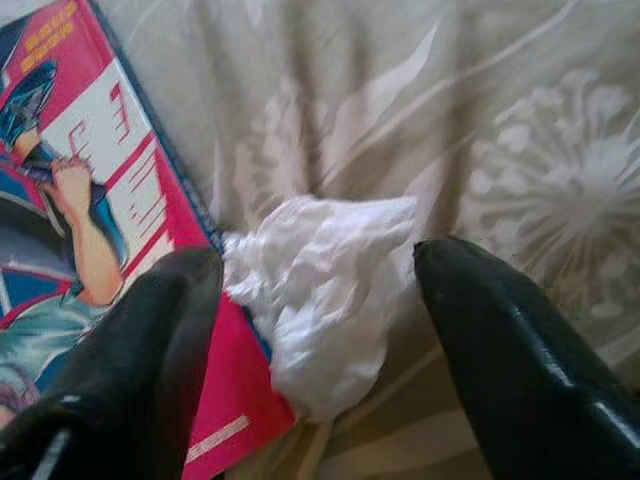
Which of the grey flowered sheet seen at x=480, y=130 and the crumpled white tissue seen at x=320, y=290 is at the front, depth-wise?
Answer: the crumpled white tissue
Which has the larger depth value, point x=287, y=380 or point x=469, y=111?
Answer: point x=469, y=111
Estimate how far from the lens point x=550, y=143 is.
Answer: approx. 129 mm
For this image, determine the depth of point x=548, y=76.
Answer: approx. 136 mm
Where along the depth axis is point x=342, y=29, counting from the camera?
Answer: approx. 153 mm
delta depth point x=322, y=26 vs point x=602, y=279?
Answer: approx. 29 mm
